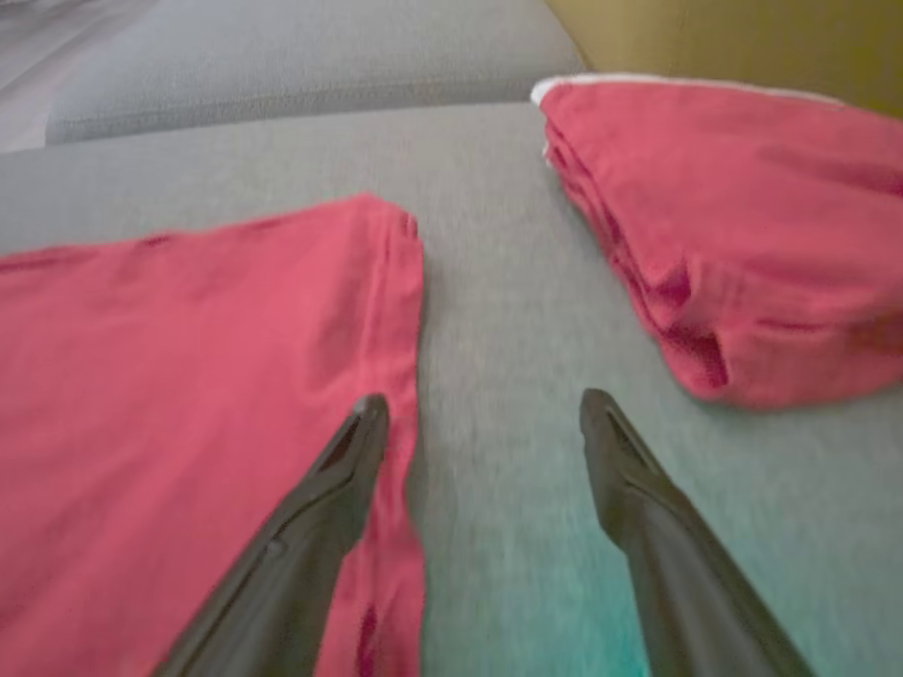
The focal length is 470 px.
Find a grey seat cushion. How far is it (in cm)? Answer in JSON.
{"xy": [239, 54], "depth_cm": 42.8}
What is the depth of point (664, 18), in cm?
38.3
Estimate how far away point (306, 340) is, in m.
0.133
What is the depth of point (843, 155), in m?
0.164
